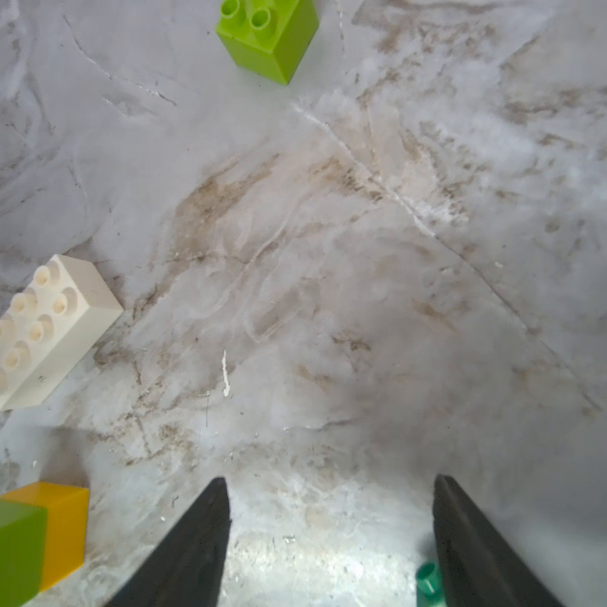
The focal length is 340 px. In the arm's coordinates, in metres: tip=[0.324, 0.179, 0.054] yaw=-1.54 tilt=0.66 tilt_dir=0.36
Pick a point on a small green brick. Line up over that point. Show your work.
Small green brick: at (267, 30)
Spot straight below the gripper: (359, 457)
Gap right in the picture ≈ -0.032 m
Gap up in the picture ≈ 0.158 m
Picture right, in the arm's axes = (cos(yaw), sin(yaw)) = (cos(-1.54), sin(-1.54)) = (0.031, -1.000)
Picture up, in the arm's axes = (-sin(yaw), cos(yaw)) = (1.000, 0.031)
Move = gap right · picture right + gap up · picture up = -0.032 · (0.031, -1.000) + 0.158 · (1.000, 0.031) = (0.157, 0.037) m
Goal = tip + move = (0.324, 0.179) + (0.157, 0.037) = (0.481, 0.216) m
Distance to move = √(0.157² + 0.037²) = 0.161 m
Lined up already (within 0.02 m)? 0.161 ≥ 0.02, so no
